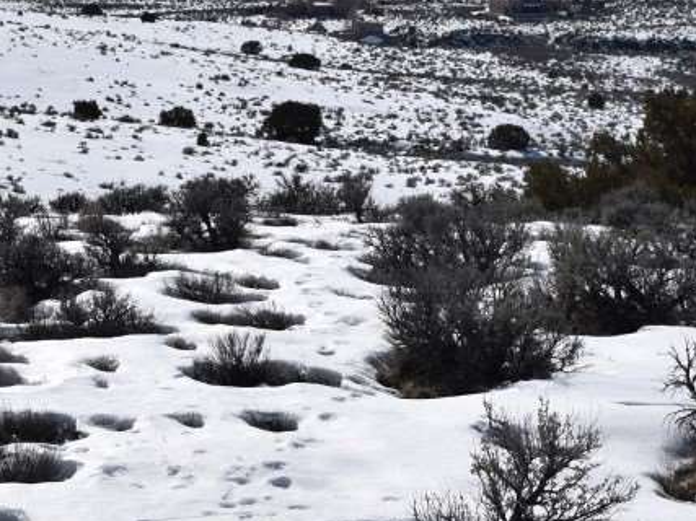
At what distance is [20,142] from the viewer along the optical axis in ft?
85.6

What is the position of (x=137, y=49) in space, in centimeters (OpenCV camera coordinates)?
(-759, -767, 4613)

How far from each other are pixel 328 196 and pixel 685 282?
8245 millimetres

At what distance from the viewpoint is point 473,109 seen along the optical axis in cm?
3849

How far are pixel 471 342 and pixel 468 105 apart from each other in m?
31.8

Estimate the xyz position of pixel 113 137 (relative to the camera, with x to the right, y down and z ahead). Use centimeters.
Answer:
(-506, -269, 2782)

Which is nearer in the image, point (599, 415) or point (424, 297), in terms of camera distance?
point (599, 415)

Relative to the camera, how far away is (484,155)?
30.8 meters

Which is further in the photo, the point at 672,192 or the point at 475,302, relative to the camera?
the point at 672,192

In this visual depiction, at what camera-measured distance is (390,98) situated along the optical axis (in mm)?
39227

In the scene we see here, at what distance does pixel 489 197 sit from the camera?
59.1 ft

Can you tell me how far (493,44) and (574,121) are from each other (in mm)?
28637

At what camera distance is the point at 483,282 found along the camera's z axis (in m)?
9.66

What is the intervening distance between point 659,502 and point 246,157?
67.7 ft

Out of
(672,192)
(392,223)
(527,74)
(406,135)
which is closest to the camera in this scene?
(392,223)

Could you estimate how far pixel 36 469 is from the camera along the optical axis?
6741 mm

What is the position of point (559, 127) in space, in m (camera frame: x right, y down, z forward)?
(6.12, -3.82, 36.16)

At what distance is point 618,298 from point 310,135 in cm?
2227

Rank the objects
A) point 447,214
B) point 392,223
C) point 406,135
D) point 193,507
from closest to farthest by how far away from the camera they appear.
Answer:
1. point 193,507
2. point 447,214
3. point 392,223
4. point 406,135

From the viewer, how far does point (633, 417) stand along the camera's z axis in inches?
292

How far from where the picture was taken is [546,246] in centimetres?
1277

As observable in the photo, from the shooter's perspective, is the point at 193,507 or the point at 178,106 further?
the point at 178,106

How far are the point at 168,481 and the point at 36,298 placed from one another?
14.1 ft
